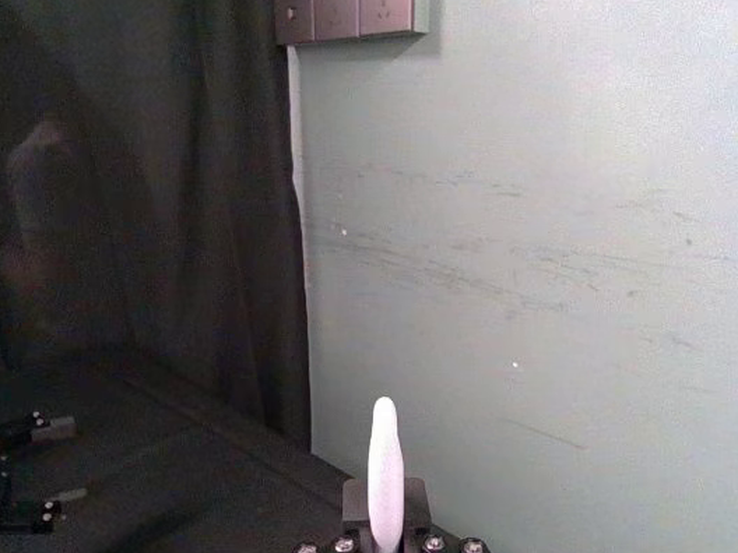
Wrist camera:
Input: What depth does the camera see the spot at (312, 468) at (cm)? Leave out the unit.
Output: 59.9
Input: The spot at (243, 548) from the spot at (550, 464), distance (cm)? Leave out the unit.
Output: 46.8
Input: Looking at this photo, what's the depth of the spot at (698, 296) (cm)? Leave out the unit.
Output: 61.6
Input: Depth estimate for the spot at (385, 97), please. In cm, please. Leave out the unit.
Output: 81.1
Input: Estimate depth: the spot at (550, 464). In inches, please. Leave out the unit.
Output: 30.7
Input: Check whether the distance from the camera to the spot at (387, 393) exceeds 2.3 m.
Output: No
